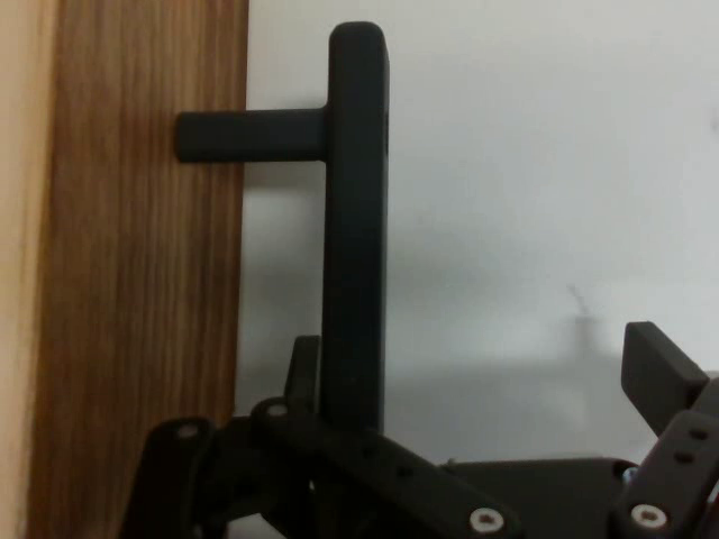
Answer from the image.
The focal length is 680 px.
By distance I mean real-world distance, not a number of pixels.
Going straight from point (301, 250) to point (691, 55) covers 13.8cm.
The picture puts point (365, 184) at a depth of 15.5cm.
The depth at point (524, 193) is 22.0cm.
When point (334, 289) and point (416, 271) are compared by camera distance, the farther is point (416, 271).
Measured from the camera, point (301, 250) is 22.8cm away.
